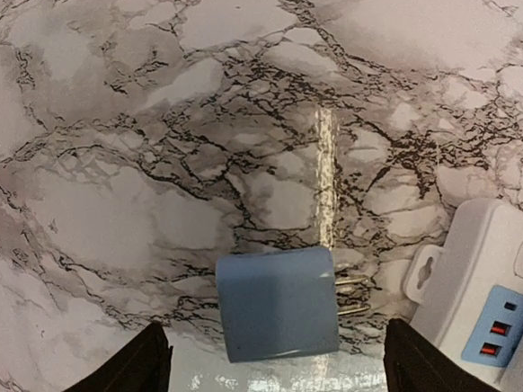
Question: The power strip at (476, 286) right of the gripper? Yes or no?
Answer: yes

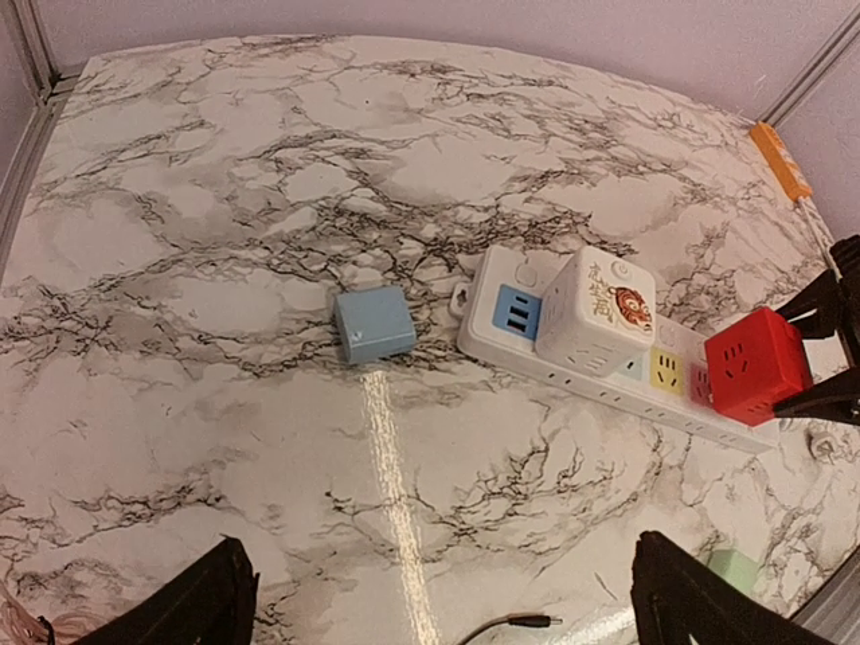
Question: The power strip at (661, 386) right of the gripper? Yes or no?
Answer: yes

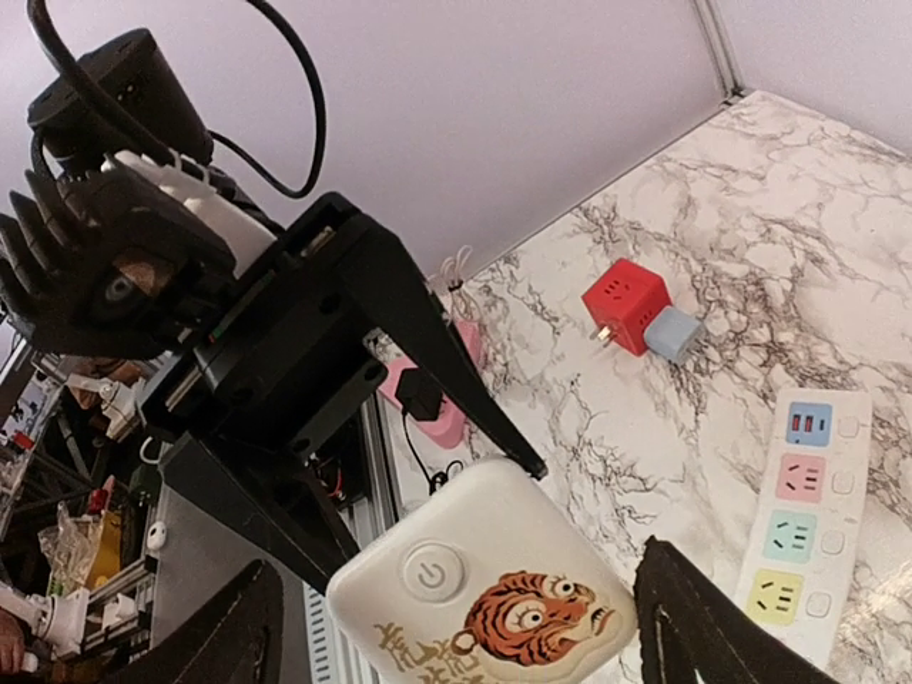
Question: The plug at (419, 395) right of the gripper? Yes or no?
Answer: no

